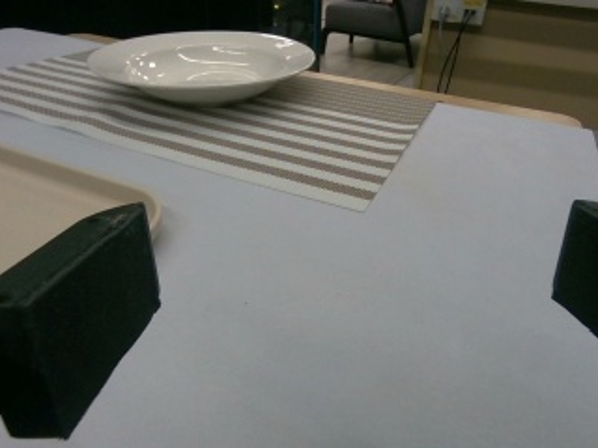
[request] Which one is more distant from the lens: the plate at [202, 60] or the point at [253, 374]?
[reply] The plate at [202, 60]
[request] Which one is more distant from the lens: the placemat at [305, 140] or the point at [298, 49]?
[reply] The point at [298, 49]
[request] Which one is more distant from the lens: the point at [195, 215] or the point at [365, 323]?
[reply] The point at [195, 215]
[request] Which one is more distant from the lens: the point at [447, 71] or the point at [365, 21]?
[reply] The point at [365, 21]
[request] Calculate the distance from the point at [475, 185] to the point at [365, 323]. Report lengths in metres. Round it.
[reply] Approximately 0.14 m
[request] what is distance of the point at [475, 185] to the camera
Report lengths in metres. Round it.
[reply] Approximately 0.26 m
